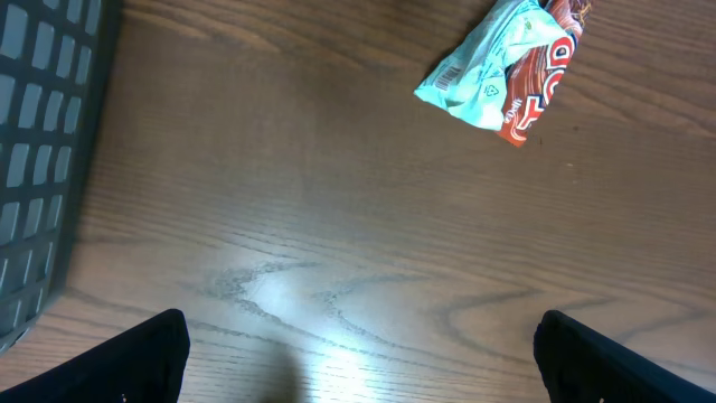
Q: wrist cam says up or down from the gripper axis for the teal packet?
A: It's up.
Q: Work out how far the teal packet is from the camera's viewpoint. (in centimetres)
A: 29.4 centimetres, roughly.
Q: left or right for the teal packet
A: It's right for the teal packet.
